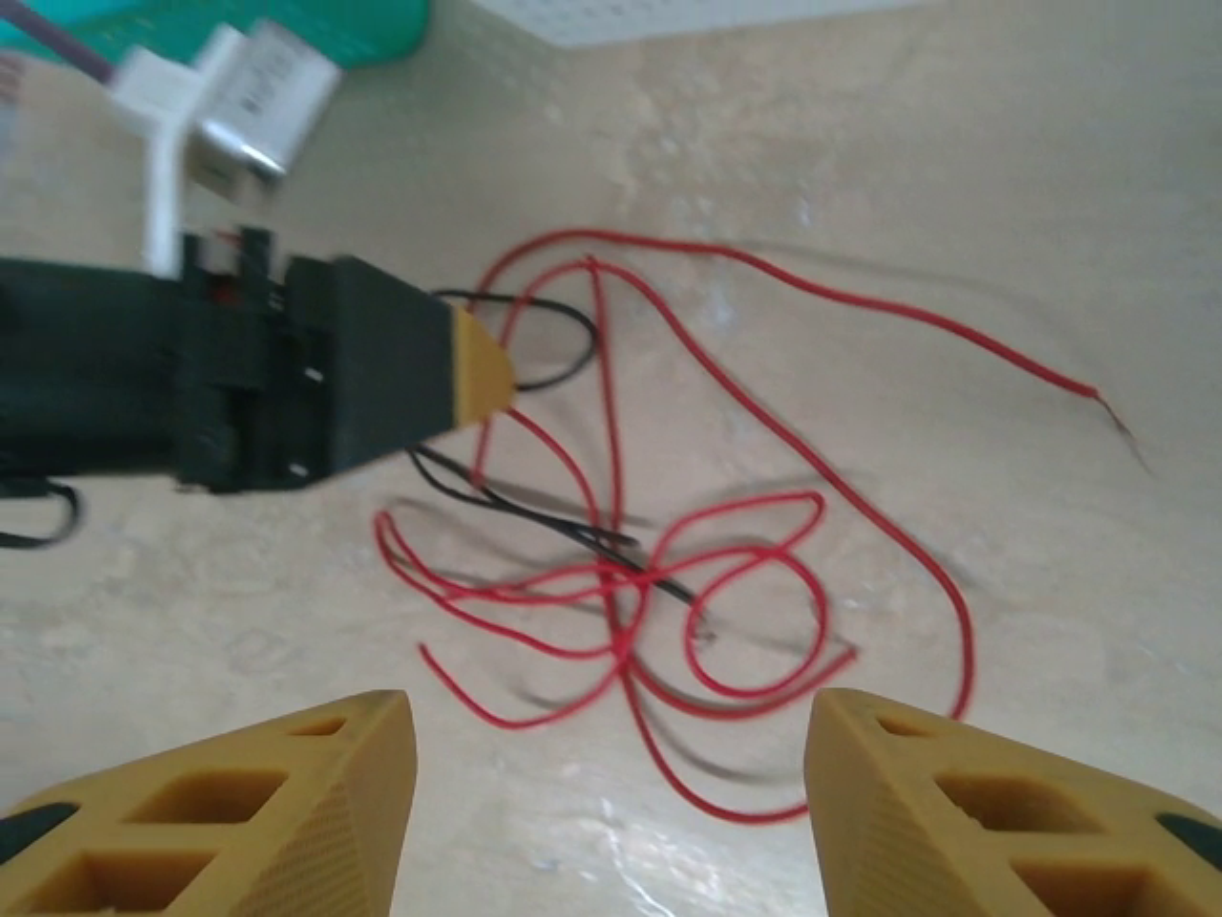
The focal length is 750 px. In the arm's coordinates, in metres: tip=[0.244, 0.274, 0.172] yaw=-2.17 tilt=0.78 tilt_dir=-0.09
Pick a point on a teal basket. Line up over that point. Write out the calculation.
Teal basket: at (358, 33)
Spot straight below the gripper: (836, 652)
Error right in the image ≈ -0.185 m
Error up in the image ≈ 0.260 m
Image right, in the arm's axes = (cos(yaw), sin(yaw)) = (cos(-2.17), sin(-2.17)) = (-0.564, -0.826)
Image up, in the arm's axes = (-sin(yaw), cos(yaw)) = (0.826, -0.564)
Move = error right · image right + error up · image up = -0.185 · (-0.564, -0.826) + 0.260 · (0.826, -0.564) = (0.319, 0.006) m
Target = tip + move = (0.244, 0.274) + (0.319, 0.006) = (0.563, 0.280) m
Length of the move = √(0.319² + 0.006²) = 0.319 m
Already lined up (within 0.02 m)? 0.319 ≥ 0.02, so no
